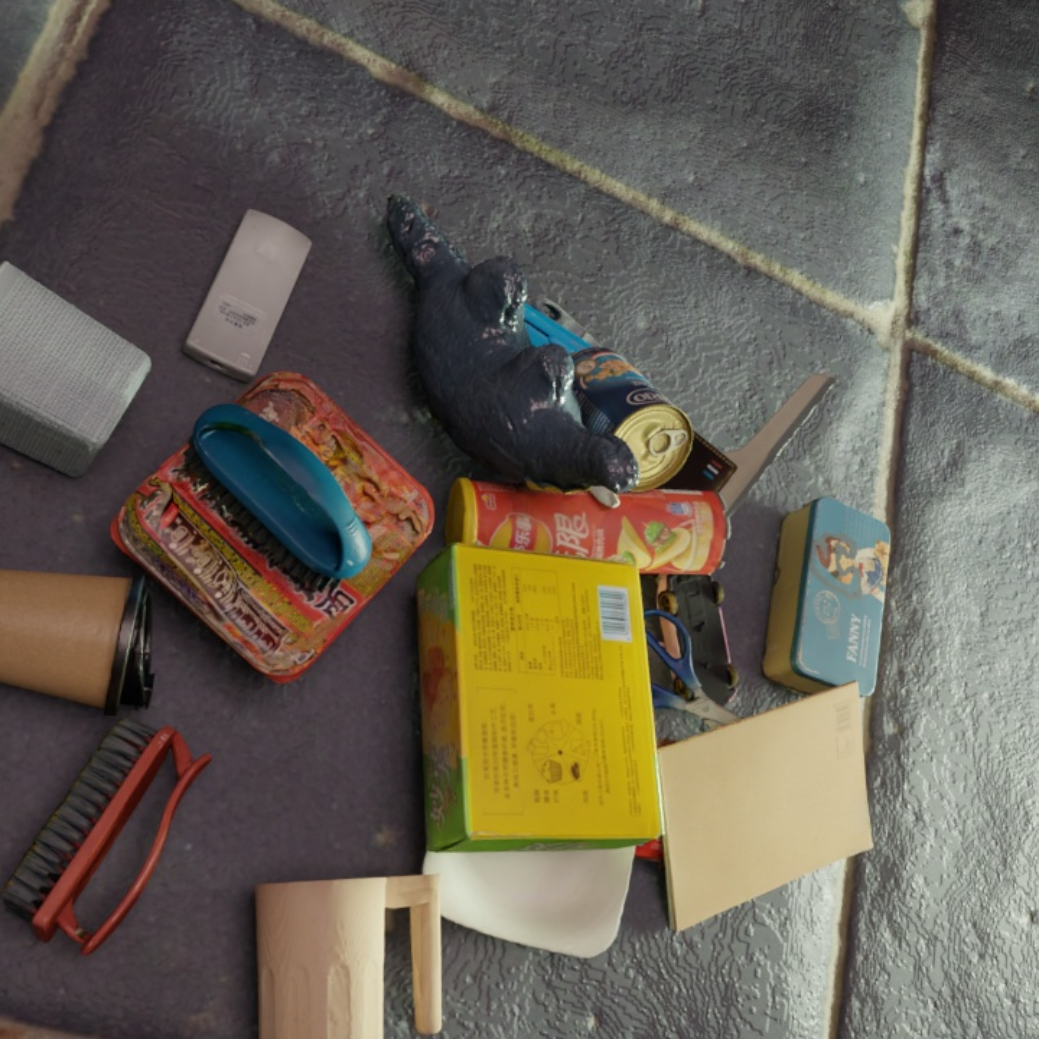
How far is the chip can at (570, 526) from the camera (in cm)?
103.5
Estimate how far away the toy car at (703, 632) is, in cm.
109.5
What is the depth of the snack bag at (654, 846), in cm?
103.5
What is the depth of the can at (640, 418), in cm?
104.9
